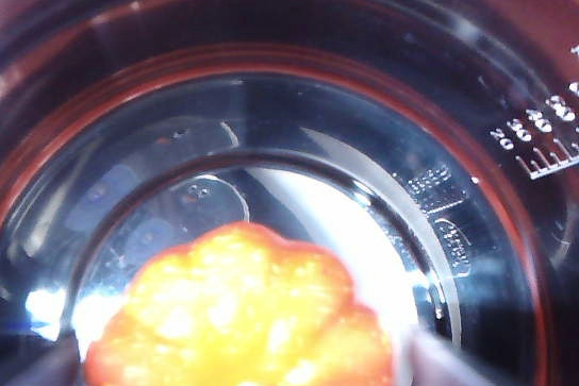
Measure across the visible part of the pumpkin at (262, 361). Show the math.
True size: about 7.1 cm
Edges: (85, 361), (392, 361)
Apparent size = 392 - 85 = 307 px
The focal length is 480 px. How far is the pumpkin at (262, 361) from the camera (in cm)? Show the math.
Depth = focal length * true size / apparent size = 480 * 7.1 / 307 = 11.1 cm
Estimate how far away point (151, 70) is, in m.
0.148
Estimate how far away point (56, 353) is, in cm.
11.2
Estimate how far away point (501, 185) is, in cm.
15.3
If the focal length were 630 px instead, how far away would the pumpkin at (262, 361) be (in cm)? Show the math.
Depth = focal length * true size / apparent size = 630 * 7.1 / 307 = 14.6 cm
